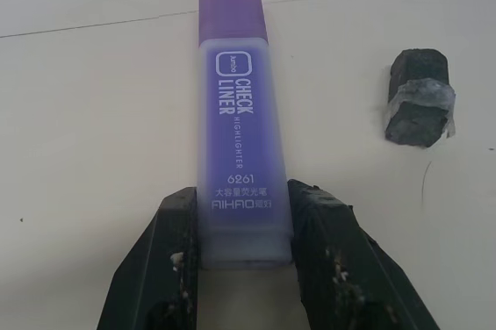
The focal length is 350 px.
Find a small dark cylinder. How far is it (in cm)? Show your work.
Location: (417, 108)
Edge pixels: (419, 49), (419, 147)
Span in pixels = 147 − 49 = 98 px
Real span ≈ 3.3 cm
Distance from the camera = focal length × real span ÷ span in pixels = 350 × 3.3 ÷ 98 = 11.8 cm
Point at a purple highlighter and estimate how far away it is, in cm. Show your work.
Location: (239, 140)
Edge pixels: (201, 123), (279, 121)
Span in pixels = √((279 − 201)² + (123 − 121)²) = 78 px
Real span ≈ 2.4 cm
Distance from the camera = focal length × real span ÷ span in pixels = 350 × 2.4 ÷ 78 = 10.8 cm
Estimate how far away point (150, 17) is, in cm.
15.3
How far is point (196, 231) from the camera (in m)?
0.09
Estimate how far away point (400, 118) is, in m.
0.11
